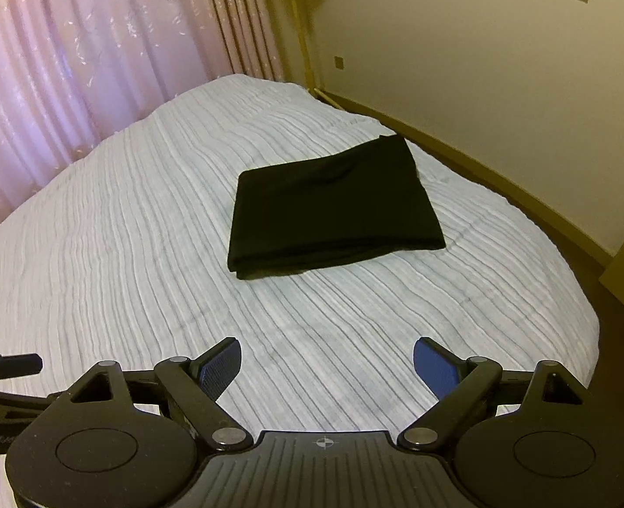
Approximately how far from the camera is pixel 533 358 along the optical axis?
356 millimetres

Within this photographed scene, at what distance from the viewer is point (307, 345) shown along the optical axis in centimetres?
42.5

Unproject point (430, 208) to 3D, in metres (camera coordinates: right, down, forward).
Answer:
(0.203, -0.079, 0.538)

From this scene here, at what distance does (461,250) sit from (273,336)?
318 millimetres

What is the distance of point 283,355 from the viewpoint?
1.388 feet

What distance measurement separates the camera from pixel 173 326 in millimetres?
476

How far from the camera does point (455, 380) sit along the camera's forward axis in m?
0.09

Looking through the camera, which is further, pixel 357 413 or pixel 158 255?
pixel 158 255

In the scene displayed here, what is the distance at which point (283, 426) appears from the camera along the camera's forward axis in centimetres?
36.0

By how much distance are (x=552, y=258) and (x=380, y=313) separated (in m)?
0.33

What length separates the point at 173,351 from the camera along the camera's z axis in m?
0.45

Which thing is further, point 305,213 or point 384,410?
point 305,213

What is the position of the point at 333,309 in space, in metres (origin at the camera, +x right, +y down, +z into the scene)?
(0.030, 0.077, 0.456)

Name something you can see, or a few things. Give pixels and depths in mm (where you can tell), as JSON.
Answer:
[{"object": "black garment", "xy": [334, 210], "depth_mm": 555}, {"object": "bed", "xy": [107, 232]}]

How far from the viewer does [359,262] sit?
0.51 meters

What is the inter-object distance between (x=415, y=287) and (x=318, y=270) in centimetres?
14.9

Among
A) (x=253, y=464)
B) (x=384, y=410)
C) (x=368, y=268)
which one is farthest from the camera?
(x=368, y=268)

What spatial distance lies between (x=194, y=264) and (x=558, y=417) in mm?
565
